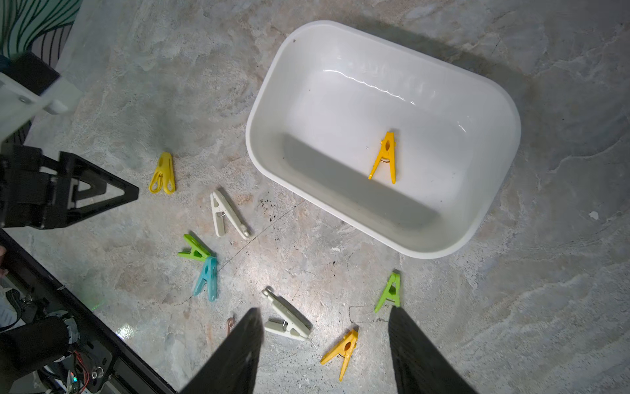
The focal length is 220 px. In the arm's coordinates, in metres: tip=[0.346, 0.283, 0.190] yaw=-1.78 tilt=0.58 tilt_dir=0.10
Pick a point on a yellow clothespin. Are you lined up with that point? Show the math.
Yellow clothespin: at (386, 155)
Going straight down, the gripper lands at: (350, 251)
Error right in the image ≈ 0.043 m
Error up in the image ≈ 0.109 m
Image right, in the arm's axes = (cos(yaw), sin(yaw)) = (cos(-1.78), sin(-1.78)) = (-0.208, -0.978)
Image up, in the arm's axes = (-sin(yaw), cos(yaw)) = (0.978, -0.208)
Move = error right * image right + error up * image up = 0.043 * (-0.208, -0.978) + 0.109 * (0.978, -0.208) = (0.098, -0.065) m
Goal = tip + move = (0.346, 0.283) + (0.098, -0.065) = (0.444, 0.218) m
Distance to move = sqrt(0.098^2 + (-0.065)^2) = 0.118 m
Lined up (within 0.02 m)? 0.118 >= 0.02, so no
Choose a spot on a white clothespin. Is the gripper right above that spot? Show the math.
White clothespin: at (221, 209)
Going straight down, the gripper lands at: (350, 251)
Error right in the image ≈ -0.173 m
Error up in the image ≈ 0.047 m
Image right, in the arm's axes = (cos(yaw), sin(yaw)) = (cos(-1.78), sin(-1.78)) = (-0.208, -0.978)
Image up, in the arm's axes = (-sin(yaw), cos(yaw)) = (0.978, -0.208)
Move = error right * image right + error up * image up = -0.173 * (-0.208, -0.978) + 0.047 * (0.978, -0.208) = (0.082, 0.159) m
Goal = tip + move = (0.346, 0.283) + (0.082, 0.159) = (0.428, 0.442) m
Distance to move = sqrt(0.082^2 + 0.159^2) = 0.179 m
Lined up (within 0.02 m)? 0.179 >= 0.02, so no
